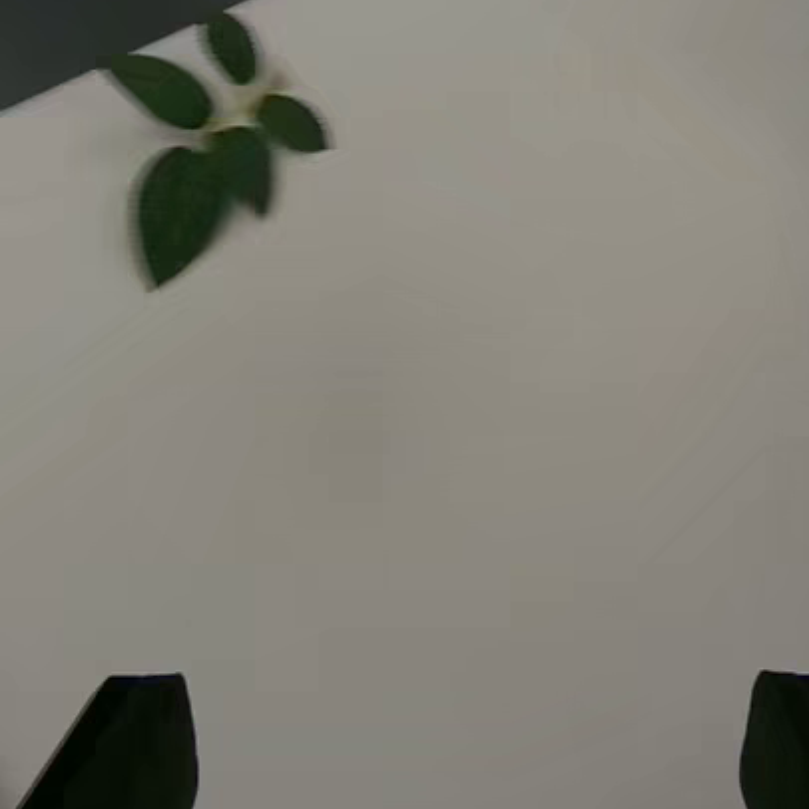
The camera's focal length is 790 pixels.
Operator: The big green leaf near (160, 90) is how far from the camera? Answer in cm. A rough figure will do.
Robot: That's 40 centimeters.
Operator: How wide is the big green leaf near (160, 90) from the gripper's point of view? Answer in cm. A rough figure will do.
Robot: Something like 3 centimeters.
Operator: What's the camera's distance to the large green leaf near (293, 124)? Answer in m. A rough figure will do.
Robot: Its depth is about 0.42 meters.
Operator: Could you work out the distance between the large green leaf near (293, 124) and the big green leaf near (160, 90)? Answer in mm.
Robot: That's roughly 68 millimeters.
